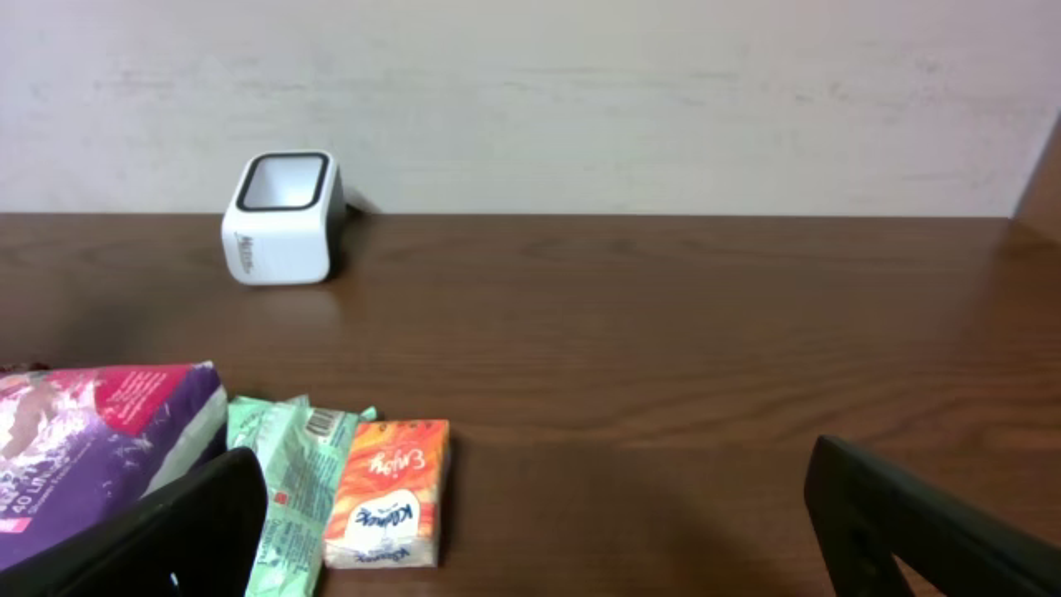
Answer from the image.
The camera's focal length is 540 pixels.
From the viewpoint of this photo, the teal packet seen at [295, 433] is 28.1 centimeters away.
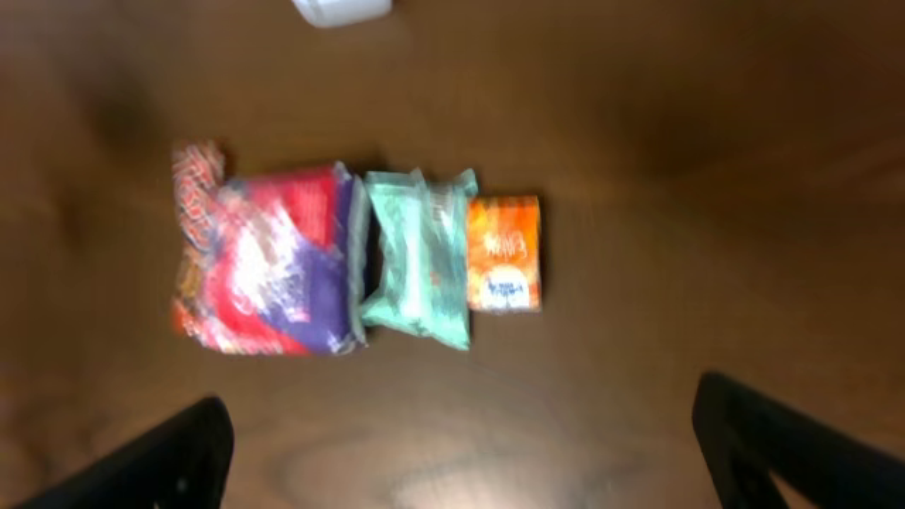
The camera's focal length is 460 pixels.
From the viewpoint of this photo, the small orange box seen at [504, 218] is 32.2 centimeters away.
